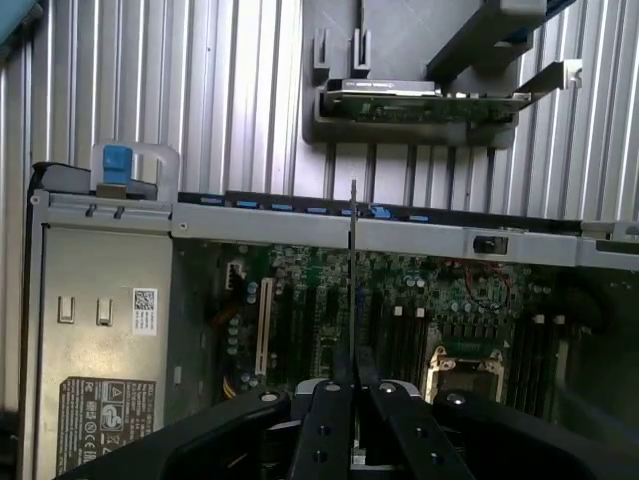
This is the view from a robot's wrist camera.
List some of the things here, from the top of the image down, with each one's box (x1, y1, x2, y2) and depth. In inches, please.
- open metal computer chassis: [20, 188, 639, 479], 8.1 in
- green expansion card: [214, 245, 564, 417], 14.8 in

